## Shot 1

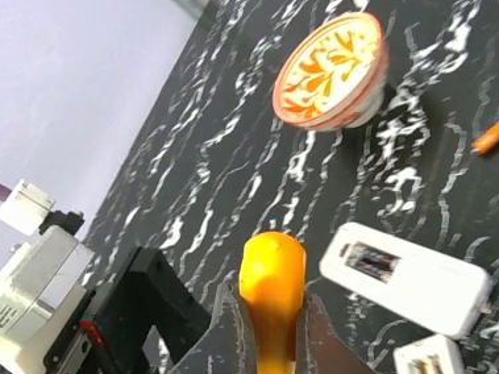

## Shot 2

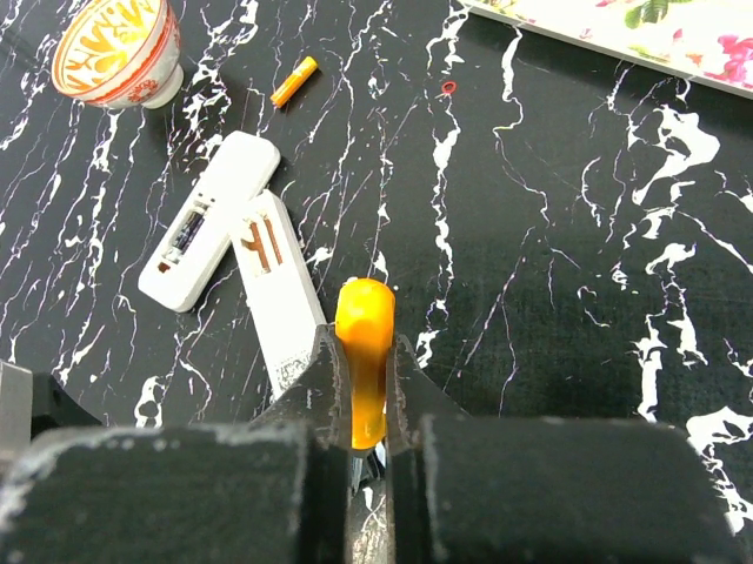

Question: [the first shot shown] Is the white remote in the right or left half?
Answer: right

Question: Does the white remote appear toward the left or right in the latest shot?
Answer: left

